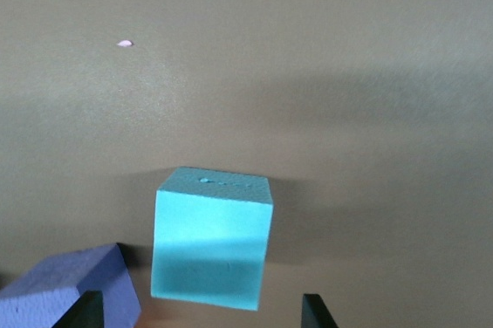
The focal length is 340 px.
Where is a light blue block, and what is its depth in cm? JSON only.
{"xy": [210, 236], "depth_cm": 17.6}
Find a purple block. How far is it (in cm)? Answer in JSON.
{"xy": [65, 298], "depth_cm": 19.1}
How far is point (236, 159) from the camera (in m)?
0.22
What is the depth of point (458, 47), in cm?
19.8
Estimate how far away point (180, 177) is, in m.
0.20
